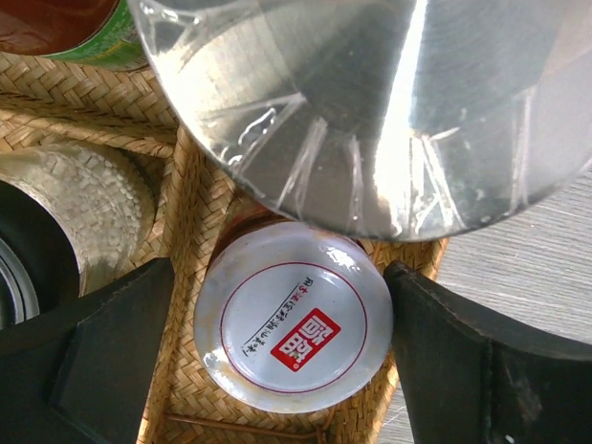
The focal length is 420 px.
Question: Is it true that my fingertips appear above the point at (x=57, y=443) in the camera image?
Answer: Yes.

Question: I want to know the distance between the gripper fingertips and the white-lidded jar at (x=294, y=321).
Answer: 30 millimetres.

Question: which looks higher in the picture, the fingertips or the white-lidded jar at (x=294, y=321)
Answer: The fingertips.

